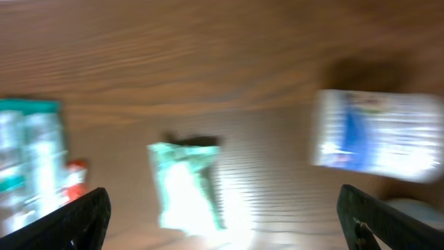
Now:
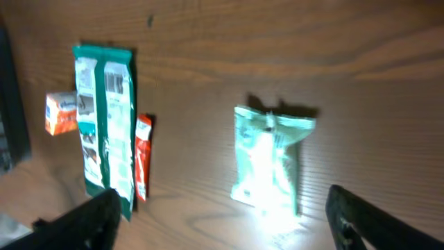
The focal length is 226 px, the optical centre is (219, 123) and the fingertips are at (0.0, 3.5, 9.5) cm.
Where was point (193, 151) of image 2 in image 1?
[125, 188]
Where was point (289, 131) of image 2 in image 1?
[196, 159]
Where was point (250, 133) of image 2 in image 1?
[164, 165]
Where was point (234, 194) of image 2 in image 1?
[161, 223]
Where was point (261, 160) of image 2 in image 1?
[178, 187]
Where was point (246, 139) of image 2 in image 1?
[159, 171]
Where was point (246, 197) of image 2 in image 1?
[172, 223]
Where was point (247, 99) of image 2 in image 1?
[162, 135]
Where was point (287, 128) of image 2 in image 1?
[194, 156]
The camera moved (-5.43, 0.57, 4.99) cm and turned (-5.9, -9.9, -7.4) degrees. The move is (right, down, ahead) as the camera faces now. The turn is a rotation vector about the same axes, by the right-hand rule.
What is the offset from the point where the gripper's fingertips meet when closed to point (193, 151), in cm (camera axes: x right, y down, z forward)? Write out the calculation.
In image 1: (125, 188)
Lens distortion: small
With the camera's turn undone = (125, 188) rotated by (5.9, 9.9, 7.4) degrees = (164, 151)
Parallax in x = 164 - 193 = -29 px
Pixels from centre = 164 - 219 = -55 px
Depth = (focal length × move right - pixels from centre × move ahead) / parallax = (226 × (-5.43) - (-55) × 4.99) / (-29) = (-1227.18 - (-274.45)) / (-29) = -952.73 / (-29) = 32.9 cm
Right of the camera = (x - centre x) × depth / focal length = (193 - 219) × 32.9 / 226 = -3.8 cm
Down from the camera = (y - centre y) × depth / focal length = (151 - 123) × 32.9 / 226 = 4.1 cm
From the fingertips = (right, down, depth) - fingertips = (-3.8, 4.1, 32.9) - (0.0, 3.5, 9.5) = (-3.8, 0.6, 23.4) cm
Between the fingers? no
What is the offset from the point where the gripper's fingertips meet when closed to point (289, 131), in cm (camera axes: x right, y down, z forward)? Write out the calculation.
In image 1: (196, 159)
Lens distortion: small
With the camera's turn undone = (196, 159) rotated by (5.9, 9.9, 7.4) degrees = (232, 135)
Parallax in x = 232 - 289 = -57 px
Pixels from centre = 232 - 219 = 13 px
Depth = (focal length × move right - pixels from centre × move ahead) / parallax = (226 × (-5.43) - 13 × 4.99) / (-57) = (-1227.18 - 64.87) / (-57) = -1292.05 / (-57) = 22.7 cm
Right of the camera = (x - centre x) × depth / focal length = (289 - 219) × 22.7 / 226 = 7.0 cm
Down from the camera = (y - centre y) × depth / focal length = (131 - 123) × 22.7 / 226 = 0.8 cm
From the fingertips = (right, down, depth) - fingertips = (7.0, 0.8, 22.7) - (0.0, 3.5, 9.5) = (7.0, -2.7, 13.2) cm
Between the fingers? no
